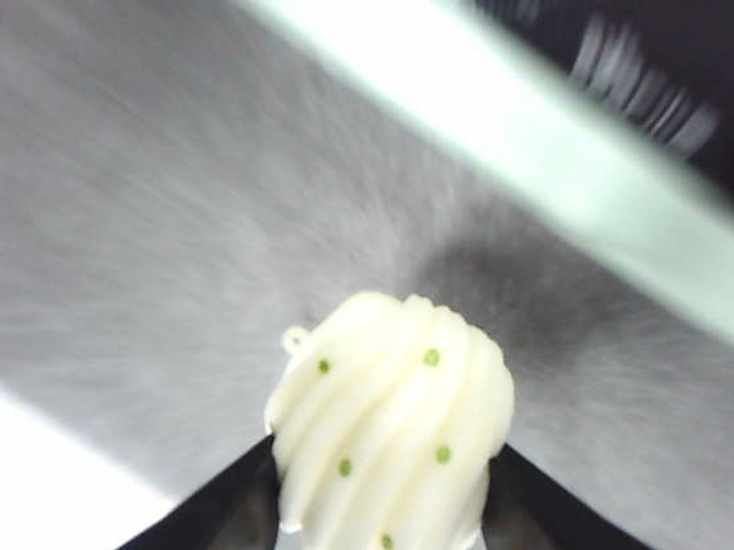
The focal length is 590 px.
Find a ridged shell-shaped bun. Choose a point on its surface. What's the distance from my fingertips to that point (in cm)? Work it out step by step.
Where the fingertips would meet: at (382, 451), depth ≈ 12.3 cm
Ridged shell-shaped bun: at (391, 403), depth ≈ 10.0 cm
Forward = object depth - fingertip depth = 10.0 - 12.3 = -2.3 cm
Right of the fingertips ≈ 0.1 cm
Down from the fingertips ≈ -1.4 cm
Total distance = √(forward² + right² + down²) = √((-2.3)² + 0.1² + (-1.4)²) = 2.7 cm
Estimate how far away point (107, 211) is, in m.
0.182
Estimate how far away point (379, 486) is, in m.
0.099
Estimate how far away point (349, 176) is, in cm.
17.3
